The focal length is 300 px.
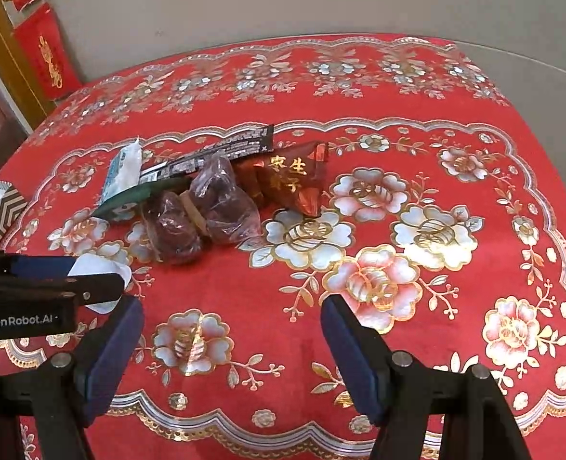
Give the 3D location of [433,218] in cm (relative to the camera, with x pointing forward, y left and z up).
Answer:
(19.6, -11.0, 0.7)

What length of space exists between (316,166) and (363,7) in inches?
17.00

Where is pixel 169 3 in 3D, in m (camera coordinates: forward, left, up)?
(0.420, 0.199, 0.444)

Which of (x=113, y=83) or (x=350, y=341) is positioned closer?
(x=350, y=341)

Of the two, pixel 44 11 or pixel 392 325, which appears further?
pixel 44 11

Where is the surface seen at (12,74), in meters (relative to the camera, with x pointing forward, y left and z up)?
(0.445, 0.685, 0.413)

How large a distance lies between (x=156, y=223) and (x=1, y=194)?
350 millimetres

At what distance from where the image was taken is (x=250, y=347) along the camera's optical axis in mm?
160

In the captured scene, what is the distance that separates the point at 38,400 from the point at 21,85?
87.7cm

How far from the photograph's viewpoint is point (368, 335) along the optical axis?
3.54 inches

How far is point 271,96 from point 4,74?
0.738 m

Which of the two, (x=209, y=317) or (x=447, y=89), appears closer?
(x=209, y=317)

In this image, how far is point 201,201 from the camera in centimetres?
18.5

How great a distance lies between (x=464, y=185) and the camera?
210mm

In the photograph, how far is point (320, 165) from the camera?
0.660ft

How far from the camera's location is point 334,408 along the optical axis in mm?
133

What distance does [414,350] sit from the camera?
0.478 feet

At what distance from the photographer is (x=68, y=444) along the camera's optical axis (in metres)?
0.038

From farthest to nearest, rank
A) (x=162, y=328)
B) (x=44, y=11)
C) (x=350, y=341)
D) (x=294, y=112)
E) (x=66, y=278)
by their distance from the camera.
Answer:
(x=44, y=11), (x=294, y=112), (x=162, y=328), (x=66, y=278), (x=350, y=341)

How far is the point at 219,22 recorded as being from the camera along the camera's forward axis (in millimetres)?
458

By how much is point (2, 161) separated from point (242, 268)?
31.42 inches

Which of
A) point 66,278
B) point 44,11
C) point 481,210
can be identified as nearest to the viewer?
point 66,278

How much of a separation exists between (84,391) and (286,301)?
129mm
